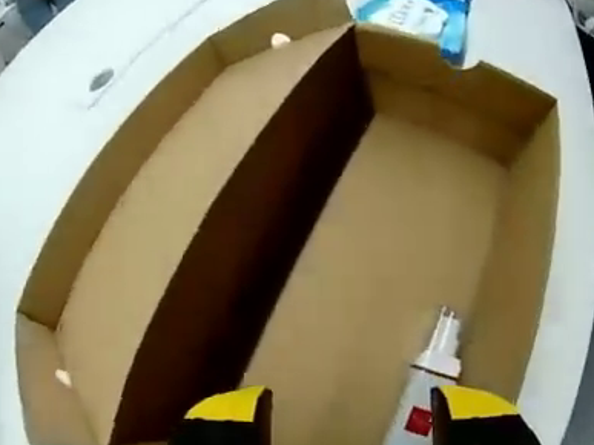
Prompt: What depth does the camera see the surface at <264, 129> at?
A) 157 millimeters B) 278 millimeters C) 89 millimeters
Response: A

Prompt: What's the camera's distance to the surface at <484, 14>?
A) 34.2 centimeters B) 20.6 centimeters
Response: A

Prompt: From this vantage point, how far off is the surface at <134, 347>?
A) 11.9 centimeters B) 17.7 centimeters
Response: A

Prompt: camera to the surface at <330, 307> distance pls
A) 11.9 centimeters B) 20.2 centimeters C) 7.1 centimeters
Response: B

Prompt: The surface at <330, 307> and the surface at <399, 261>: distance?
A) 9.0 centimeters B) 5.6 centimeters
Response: B

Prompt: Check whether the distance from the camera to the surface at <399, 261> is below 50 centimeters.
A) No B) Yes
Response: B

